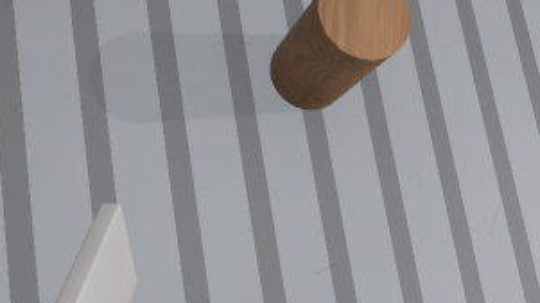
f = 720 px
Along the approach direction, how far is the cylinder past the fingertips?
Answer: About 9.4 centimeters
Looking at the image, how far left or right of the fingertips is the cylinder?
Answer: Left by 0.6 centimeters
